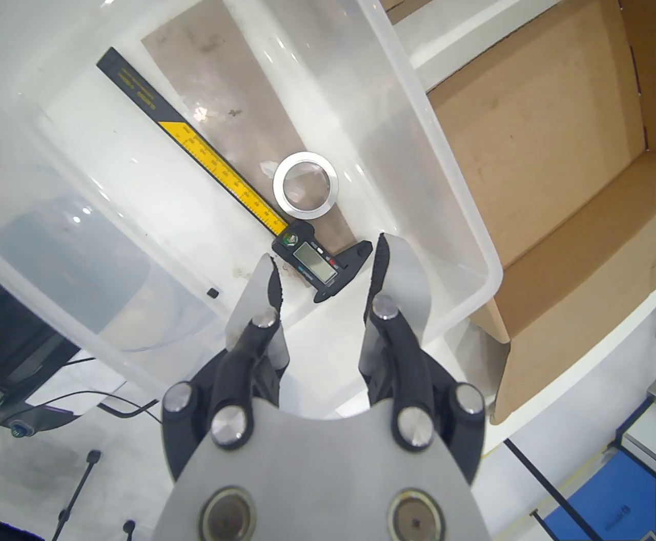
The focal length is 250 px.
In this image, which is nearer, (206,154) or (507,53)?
(206,154)

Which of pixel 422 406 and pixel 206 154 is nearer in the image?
pixel 422 406

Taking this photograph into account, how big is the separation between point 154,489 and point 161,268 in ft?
5.749

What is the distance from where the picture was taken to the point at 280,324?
0.279ft

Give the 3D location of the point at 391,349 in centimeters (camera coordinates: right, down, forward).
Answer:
(2.0, 2.7, 7.5)

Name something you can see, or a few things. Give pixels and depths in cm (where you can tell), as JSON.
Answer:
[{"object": "bin", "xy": [463, 190], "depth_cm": 12.3}, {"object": "ring", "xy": [306, 184]}]

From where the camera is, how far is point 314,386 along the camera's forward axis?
0.547 feet

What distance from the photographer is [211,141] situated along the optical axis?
0.172 metres

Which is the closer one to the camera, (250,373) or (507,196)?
(250,373)

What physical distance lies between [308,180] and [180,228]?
0.107 meters

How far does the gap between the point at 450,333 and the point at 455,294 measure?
0.157m

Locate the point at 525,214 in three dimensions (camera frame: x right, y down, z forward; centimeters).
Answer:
(20.8, -4.8, 25.0)

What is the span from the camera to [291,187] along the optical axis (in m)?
0.193

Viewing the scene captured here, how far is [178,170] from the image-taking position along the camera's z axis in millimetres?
175

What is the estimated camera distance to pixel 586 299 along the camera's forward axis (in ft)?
0.797

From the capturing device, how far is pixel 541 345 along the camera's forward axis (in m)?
0.270

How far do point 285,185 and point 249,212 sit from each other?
3.5 cm

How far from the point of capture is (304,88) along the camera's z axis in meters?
0.174
